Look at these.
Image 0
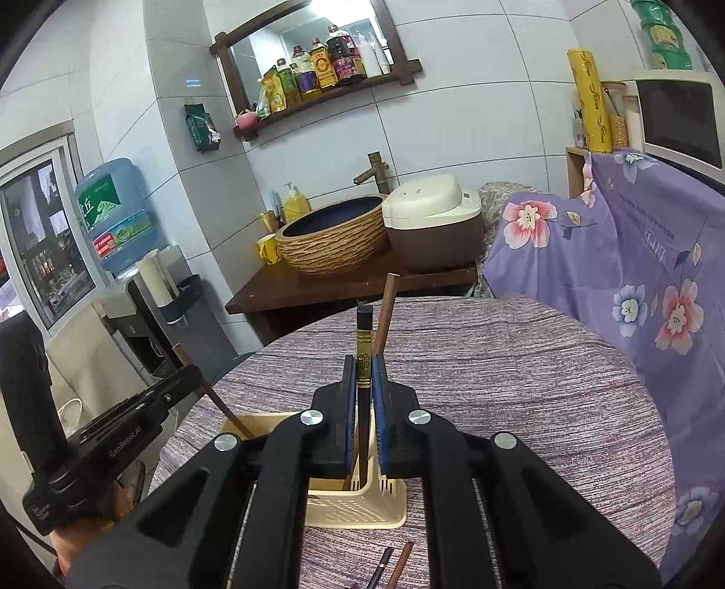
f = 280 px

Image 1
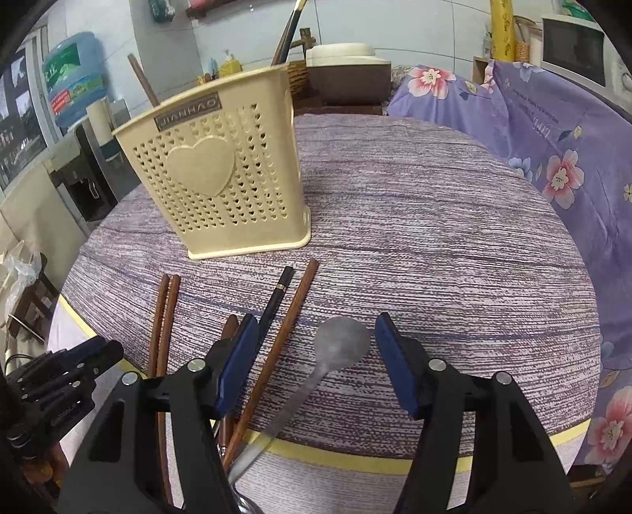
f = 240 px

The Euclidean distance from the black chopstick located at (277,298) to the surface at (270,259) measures 4.7 centimeters.
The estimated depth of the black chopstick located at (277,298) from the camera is 18.4 centimeters.
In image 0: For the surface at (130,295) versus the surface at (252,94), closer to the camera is the surface at (130,295).
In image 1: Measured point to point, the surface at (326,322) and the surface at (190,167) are 15.3 centimeters apart.
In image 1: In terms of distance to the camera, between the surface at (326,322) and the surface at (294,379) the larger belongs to the surface at (326,322).
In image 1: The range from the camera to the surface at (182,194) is 17.5 centimeters.
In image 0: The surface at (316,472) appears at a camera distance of 6.2 centimeters.
